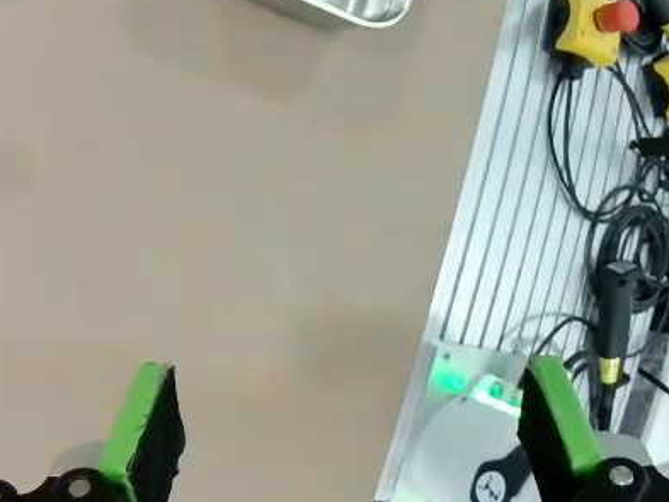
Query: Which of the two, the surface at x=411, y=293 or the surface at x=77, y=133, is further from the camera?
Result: the surface at x=411, y=293
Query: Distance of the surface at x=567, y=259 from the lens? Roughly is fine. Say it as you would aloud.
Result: seventy-four centimetres
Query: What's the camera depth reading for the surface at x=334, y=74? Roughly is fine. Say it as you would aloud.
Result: thirty-nine centimetres
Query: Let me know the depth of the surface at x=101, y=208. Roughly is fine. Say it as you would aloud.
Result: thirty-three centimetres
